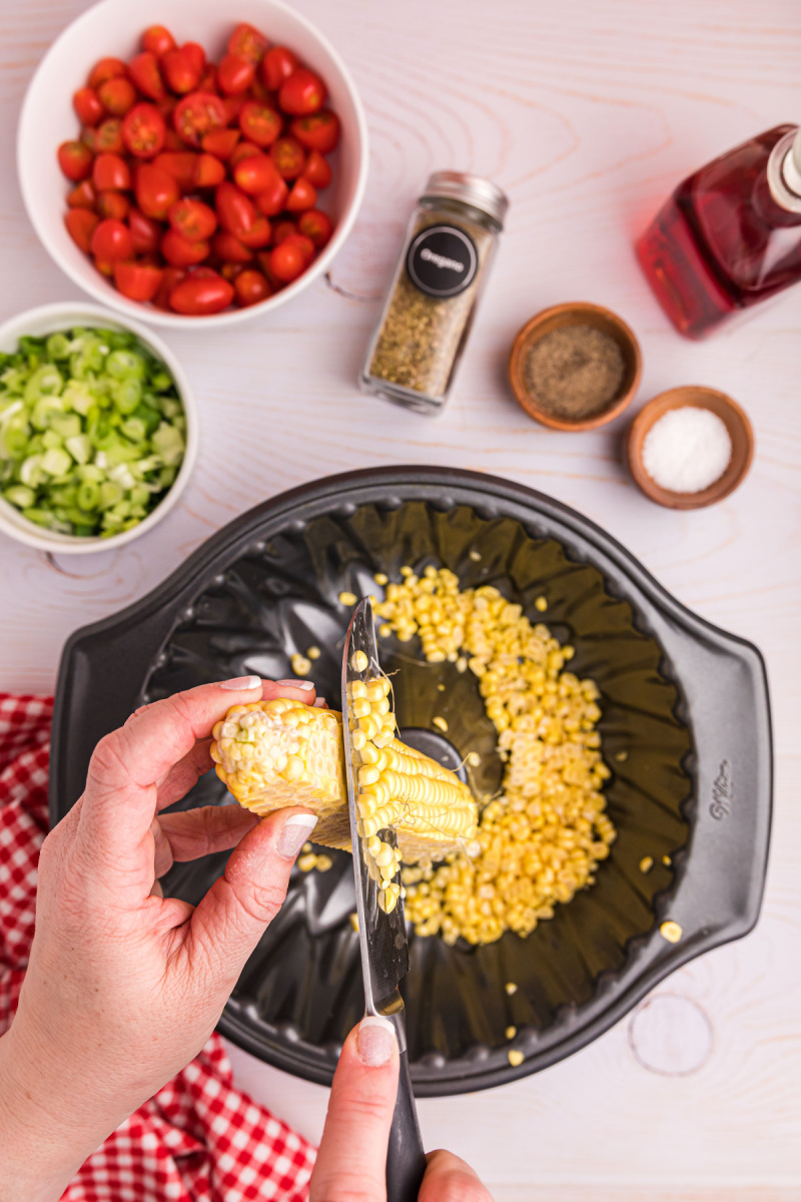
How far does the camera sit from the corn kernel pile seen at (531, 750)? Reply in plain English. The corn kernel pile seen at (531, 750) sits about 469 millimetres away.
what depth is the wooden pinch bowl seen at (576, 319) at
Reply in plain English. Maybe 460 millimetres.
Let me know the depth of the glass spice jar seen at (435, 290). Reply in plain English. Looks like 441 millimetres.
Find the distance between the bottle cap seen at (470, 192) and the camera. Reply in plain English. It's 440 millimetres away.
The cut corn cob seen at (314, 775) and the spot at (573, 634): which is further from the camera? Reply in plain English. That's the spot at (573, 634).
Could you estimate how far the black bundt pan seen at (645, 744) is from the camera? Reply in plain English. 448 millimetres or so.
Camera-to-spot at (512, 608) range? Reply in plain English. I'd estimate 471 millimetres.
